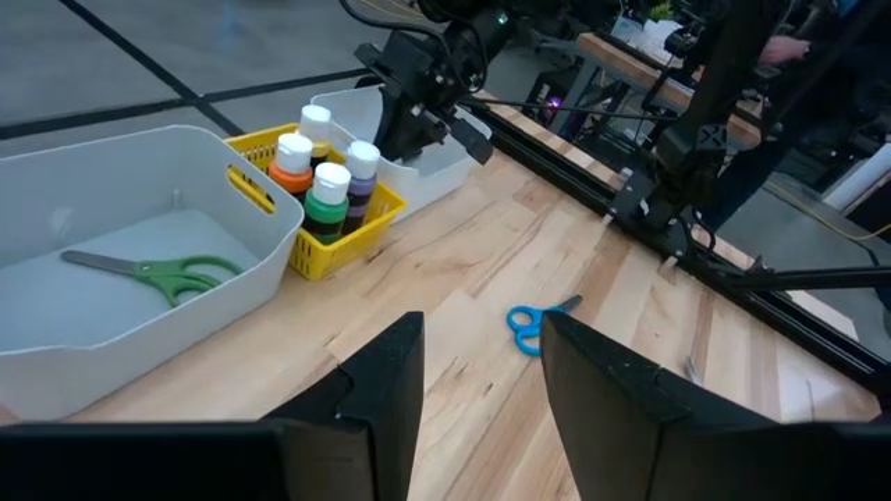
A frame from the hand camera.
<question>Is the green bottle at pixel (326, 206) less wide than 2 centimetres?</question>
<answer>No.</answer>
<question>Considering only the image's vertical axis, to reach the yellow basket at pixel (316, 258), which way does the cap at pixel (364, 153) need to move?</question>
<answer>Down.</answer>
